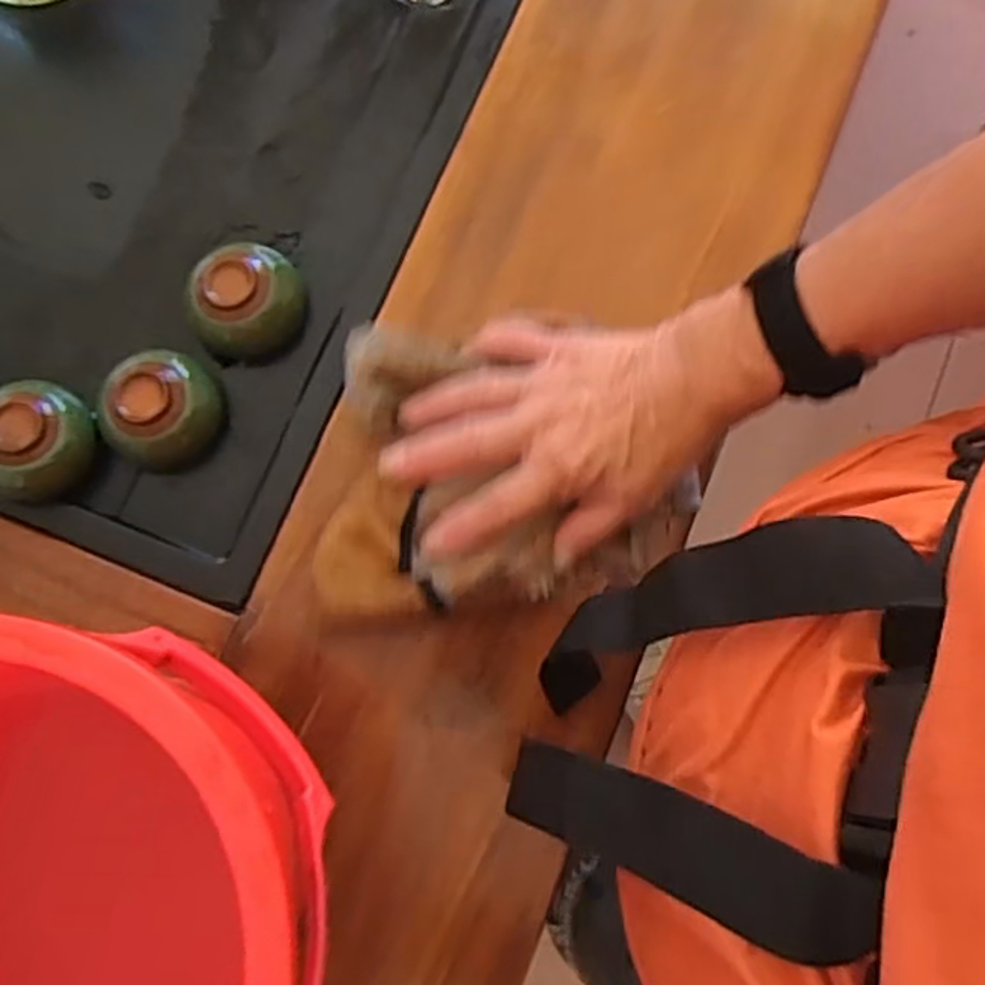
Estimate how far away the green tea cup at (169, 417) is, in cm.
48.1
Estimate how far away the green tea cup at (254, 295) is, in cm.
49.3
